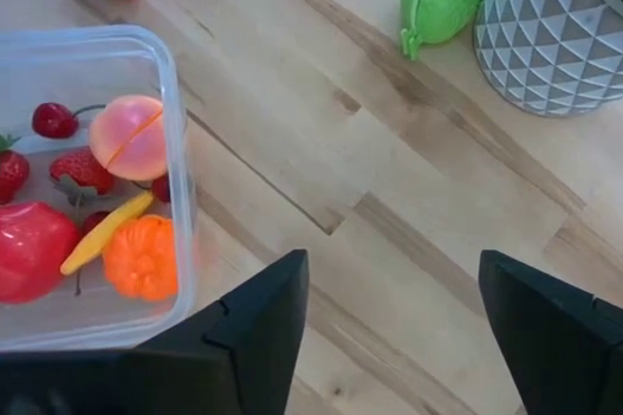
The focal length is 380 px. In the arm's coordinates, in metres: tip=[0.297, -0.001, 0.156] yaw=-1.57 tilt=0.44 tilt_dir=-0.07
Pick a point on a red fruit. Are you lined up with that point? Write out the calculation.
Red fruit: at (17, 177)
Where the gripper would land: (375, 245)
Gap right in the image ≈ -0.231 m
Gap up in the image ≈ 0.042 m
Image right, in the arm's axes = (cos(yaw), sin(yaw)) = (cos(-1.57), sin(-1.57)) = (0.001, -1.000)
Image up, in the arm's axes = (-sin(yaw), cos(yaw)) = (1.000, 0.001)
Move = gap right · image right + gap up · image up = -0.231 · (0.001, -1.000) + 0.042 · (1.000, 0.001) = (0.042, 0.231) m
Goal = tip + move = (0.297, -0.001) + (0.042, 0.231) = (0.339, 0.230) m
Distance to move = √(0.042² + 0.231²) = 0.235 m
Lined up (within 0.02 m)? 0.235 ≥ 0.02, so no
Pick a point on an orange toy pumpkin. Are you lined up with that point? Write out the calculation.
Orange toy pumpkin: at (137, 253)
Where the gripper would land: (375, 245)
Gap right in the image ≈ -0.141 m
Gap up in the image ≈ -0.004 m
Image right, in the arm's axes = (cos(yaw), sin(yaw)) = (cos(-1.57), sin(-1.57)) = (0.001, -1.000)
Image up, in the arm's axes = (-sin(yaw), cos(yaw)) = (1.000, 0.001)
Move = gap right · image right + gap up · image up = -0.141 · (0.001, -1.000) + (-0.004) · (1.000, 0.001) = (-0.004, 0.141) m
Goal = tip + move = (0.297, -0.001) + (-0.004, 0.141) = (0.293, 0.140) m
Distance to move = √((-0.004)² + 0.141²) = 0.141 m
Lined up (within 0.02 m)? 0.141 ≥ 0.02, so no
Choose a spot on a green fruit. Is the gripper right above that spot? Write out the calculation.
Green fruit: at (439, 11)
Where the gripper would land: (375, 245)
Gap right in the image ≈ 0.042 m
Gap up in the image ≈ 0.160 m
Image right, in the arm's axes = (cos(yaw), sin(yaw)) = (cos(-1.57), sin(-1.57)) = (0.001, -1.000)
Image up, in the arm's axes = (-sin(yaw), cos(yaw)) = (1.000, 0.001)
Move = gap right · image right + gap up · image up = 0.042 · (0.001, -1.000) + 0.160 · (1.000, 0.001) = (0.160, -0.042) m
Goal = tip + move = (0.297, -0.001) + (0.160, -0.042) = (0.457, -0.043) m
Distance to move = √(0.160² + (-0.042)²) = 0.165 m
Lined up (within 0.02 m)? 0.165 ≥ 0.02, so no
